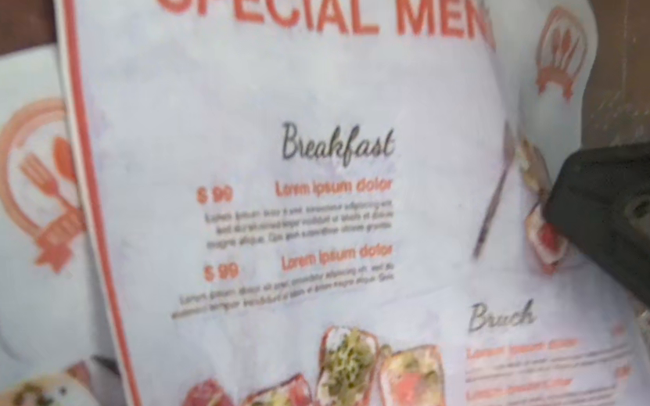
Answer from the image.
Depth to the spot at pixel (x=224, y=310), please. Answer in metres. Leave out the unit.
0.091

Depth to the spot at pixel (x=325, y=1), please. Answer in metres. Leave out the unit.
0.108

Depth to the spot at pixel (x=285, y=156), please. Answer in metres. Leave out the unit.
0.101

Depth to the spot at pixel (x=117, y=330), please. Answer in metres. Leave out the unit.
0.080

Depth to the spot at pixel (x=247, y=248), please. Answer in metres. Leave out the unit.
0.095

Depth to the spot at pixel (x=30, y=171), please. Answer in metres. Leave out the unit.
0.074

